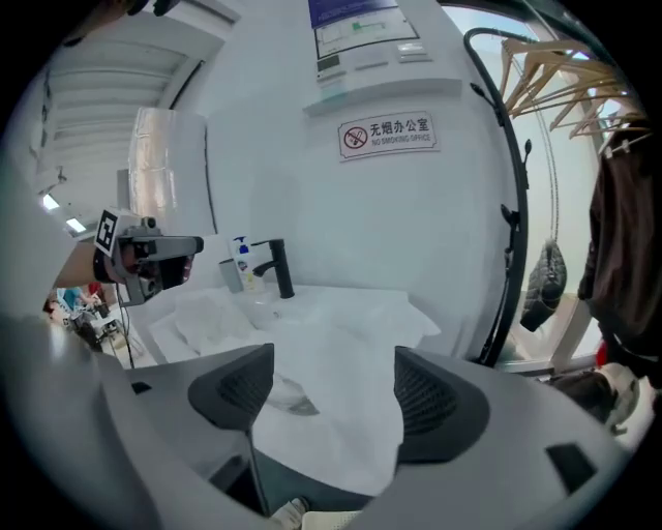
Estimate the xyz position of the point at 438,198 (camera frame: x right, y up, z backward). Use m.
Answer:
(0.251, 0.165, -0.311)

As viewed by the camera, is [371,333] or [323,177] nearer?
[371,333]

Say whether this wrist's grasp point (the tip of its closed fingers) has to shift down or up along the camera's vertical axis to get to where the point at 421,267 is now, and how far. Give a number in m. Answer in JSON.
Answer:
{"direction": "up", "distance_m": 0.054}

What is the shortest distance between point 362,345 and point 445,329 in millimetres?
295

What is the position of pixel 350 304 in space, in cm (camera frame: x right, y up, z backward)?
(4.7, -9.5, -39.4)

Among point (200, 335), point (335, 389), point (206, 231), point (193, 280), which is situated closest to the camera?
point (335, 389)

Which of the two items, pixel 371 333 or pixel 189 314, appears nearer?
pixel 371 333

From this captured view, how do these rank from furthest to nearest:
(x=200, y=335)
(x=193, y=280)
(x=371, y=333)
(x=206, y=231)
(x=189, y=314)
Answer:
1. (x=206, y=231)
2. (x=193, y=280)
3. (x=189, y=314)
4. (x=200, y=335)
5. (x=371, y=333)

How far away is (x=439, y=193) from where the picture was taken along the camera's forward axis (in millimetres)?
306

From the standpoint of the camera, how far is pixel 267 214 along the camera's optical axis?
53.1 cm

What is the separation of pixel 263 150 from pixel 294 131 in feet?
0.461

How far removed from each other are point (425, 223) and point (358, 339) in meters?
0.310

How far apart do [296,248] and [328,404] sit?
0.445 meters

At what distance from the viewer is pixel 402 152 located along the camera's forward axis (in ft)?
1.025

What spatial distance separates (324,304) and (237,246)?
1.155 feet

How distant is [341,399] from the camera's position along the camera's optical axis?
0.176m

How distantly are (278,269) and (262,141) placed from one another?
475mm

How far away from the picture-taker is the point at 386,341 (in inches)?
10.61

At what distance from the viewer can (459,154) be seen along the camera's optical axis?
9.92 inches

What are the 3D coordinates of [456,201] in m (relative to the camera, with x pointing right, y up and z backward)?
(0.290, 0.155, -0.291)

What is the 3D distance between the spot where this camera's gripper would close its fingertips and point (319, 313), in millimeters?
283

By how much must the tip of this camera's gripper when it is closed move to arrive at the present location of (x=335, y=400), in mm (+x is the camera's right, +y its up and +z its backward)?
(12, -127, -69)

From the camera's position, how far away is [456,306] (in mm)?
349

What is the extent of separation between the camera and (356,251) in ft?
1.440

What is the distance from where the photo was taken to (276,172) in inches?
18.34

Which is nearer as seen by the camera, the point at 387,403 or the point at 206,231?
the point at 387,403

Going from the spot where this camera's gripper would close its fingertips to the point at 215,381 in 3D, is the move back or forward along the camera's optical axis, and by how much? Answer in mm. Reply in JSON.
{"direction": "back", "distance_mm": 67}
